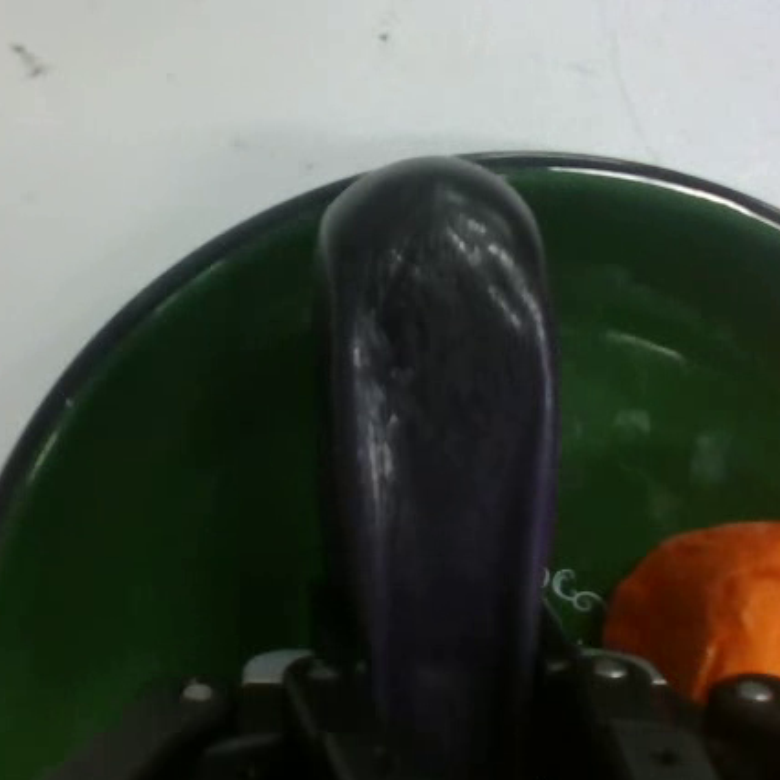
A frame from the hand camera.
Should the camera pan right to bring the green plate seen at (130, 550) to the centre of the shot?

no

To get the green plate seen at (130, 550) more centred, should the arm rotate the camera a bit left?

yes

